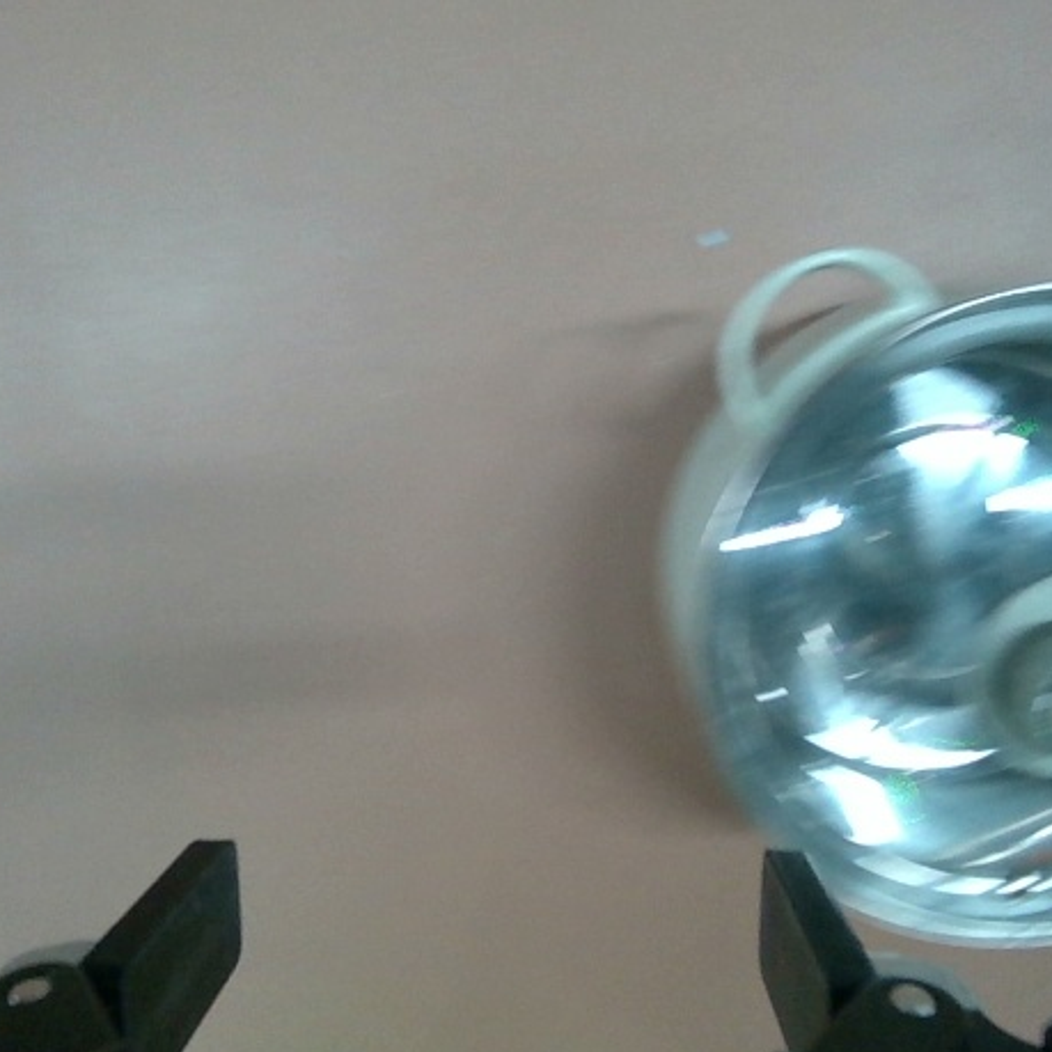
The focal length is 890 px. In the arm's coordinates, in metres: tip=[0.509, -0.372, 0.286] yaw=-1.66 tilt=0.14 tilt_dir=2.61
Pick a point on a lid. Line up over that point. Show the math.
Lid: at (991, 688)
Where the gripper would land: (570, 561)
Offset right in the image ≈ 0.151 m
Offset up in the image ≈ -0.015 m
Image right, in the arm's axes = (cos(yaw), sin(yaw)) = (cos(-1.66), sin(-1.66)) = (-0.089, -0.996)
Image up, in the arm's axes = (-sin(yaw), cos(yaw)) = (0.996, -0.089)
Move = offset right × image right + offset up × image up = 0.151 × (-0.089, -0.996) + (-0.015) × (0.996, -0.089) = (-0.028, -0.149) m
New position = tip + move = (0.509, -0.372) + (-0.028, -0.149) = (0.481, -0.521) m
Length of the move = √((-0.028)² + (-0.149)²) = 0.152 m
Lined up already (within 0.02 m)? 0.152 ≥ 0.02, so no
